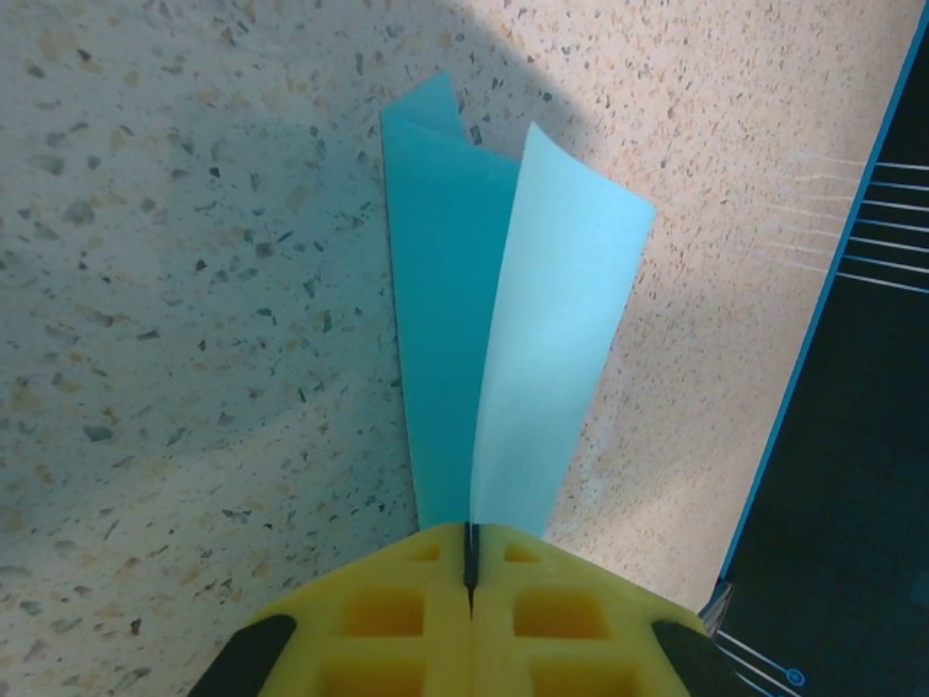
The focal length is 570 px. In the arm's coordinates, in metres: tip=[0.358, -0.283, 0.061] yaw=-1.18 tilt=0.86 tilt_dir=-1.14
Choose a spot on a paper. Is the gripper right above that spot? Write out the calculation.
Paper: pixel (479, 282)
Spot straight below the gripper: (301, 441)
Gap right in the picture ≈ 0.049 m
Gap up in the picture ≈ 0.025 m
Picture right, in the arm's axes = (cos(yaw), sin(yaw)) = (cos(-1.18), sin(-1.18)) = (0.381, -0.925)
Picture up, in the arm's axes = (-sin(yaw), cos(yaw)) = (0.925, 0.381)
Move = gap right × picture right + gap up × picture up = 0.049 × (0.381, -0.925) + 0.025 × (0.925, 0.381) = (0.042, -0.036) m
New position = tip + move = (0.358, -0.283) + (0.042, -0.036) = (0.400, -0.319) m
Length of the move = √(0.042² + (-0.036)²) = 0.055 m
Lined up (within 0.02 m)? 0.055 ≥ 0.02, so no
